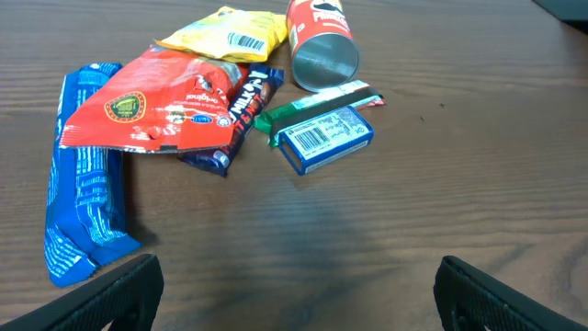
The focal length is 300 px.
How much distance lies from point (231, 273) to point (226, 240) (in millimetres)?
24

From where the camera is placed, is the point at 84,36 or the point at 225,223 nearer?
the point at 225,223

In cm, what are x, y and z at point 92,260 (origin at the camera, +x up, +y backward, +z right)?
(-5.9, -18.3, -12.6)

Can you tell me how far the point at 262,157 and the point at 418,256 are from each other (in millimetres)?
148

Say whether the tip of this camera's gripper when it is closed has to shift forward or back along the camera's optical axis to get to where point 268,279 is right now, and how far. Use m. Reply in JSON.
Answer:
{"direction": "forward", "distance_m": 0.106}

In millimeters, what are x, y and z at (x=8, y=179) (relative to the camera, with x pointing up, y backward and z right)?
(-11, -227, -221)

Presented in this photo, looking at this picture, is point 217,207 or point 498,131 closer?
point 217,207

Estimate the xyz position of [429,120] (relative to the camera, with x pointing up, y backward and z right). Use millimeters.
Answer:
(47, -312, 140)

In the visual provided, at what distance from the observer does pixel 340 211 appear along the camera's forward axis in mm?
237

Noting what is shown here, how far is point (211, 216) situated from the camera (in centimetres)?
22.5

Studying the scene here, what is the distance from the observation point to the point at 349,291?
0.201 meters

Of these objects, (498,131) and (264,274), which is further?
(498,131)

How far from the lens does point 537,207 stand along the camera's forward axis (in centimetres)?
25.7

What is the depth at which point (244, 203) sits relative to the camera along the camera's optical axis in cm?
23.4

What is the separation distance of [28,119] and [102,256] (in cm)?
17.0

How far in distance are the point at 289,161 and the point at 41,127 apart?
221mm

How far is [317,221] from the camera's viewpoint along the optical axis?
231mm

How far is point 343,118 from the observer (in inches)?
10.58

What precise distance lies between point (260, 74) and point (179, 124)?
11.9 cm

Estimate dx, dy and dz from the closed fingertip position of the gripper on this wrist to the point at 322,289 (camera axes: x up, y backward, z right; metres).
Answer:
(-0.049, -0.105, 0.018)

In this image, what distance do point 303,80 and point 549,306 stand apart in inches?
10.72

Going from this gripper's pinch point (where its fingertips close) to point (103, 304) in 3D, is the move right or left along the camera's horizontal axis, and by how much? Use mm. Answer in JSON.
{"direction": "left", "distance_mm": 44}

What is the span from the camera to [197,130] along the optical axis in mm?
216

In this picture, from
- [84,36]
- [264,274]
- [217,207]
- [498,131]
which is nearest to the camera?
[264,274]

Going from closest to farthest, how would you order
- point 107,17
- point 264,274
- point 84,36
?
1. point 264,274
2. point 84,36
3. point 107,17

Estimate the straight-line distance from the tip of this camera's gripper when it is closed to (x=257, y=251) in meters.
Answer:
0.122

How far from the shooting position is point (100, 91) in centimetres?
22.7
